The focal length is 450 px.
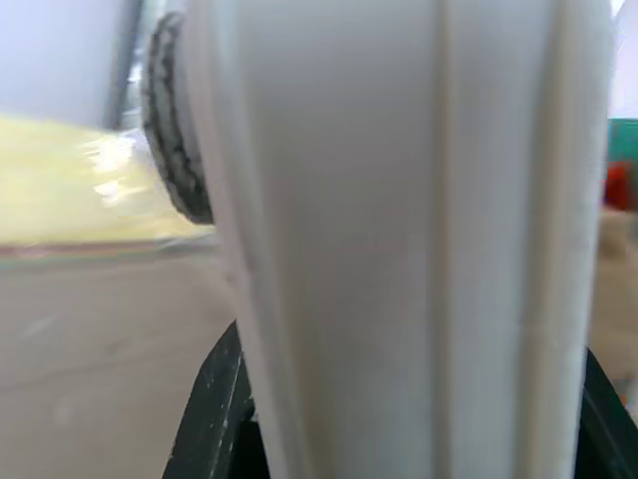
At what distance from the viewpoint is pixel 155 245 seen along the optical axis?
433 millimetres

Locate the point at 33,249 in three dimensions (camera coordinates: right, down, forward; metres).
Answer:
(-0.227, 0.008, 0.361)

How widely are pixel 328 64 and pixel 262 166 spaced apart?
15 mm

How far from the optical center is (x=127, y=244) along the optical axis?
0.414 m

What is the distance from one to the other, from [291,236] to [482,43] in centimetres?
3.2

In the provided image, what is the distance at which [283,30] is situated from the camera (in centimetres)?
5.2

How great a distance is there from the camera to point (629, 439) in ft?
0.198

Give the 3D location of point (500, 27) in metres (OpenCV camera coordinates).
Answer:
(0.021, -0.024, 0.050)

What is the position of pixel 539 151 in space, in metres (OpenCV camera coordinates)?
(0.027, -0.011, 0.054)

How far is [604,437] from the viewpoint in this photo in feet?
0.199

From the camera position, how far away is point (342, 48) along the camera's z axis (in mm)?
52

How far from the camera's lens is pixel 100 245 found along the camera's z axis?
0.398 metres

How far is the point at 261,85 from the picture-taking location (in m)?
0.054

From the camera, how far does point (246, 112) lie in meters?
0.054

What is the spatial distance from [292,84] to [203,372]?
44 millimetres
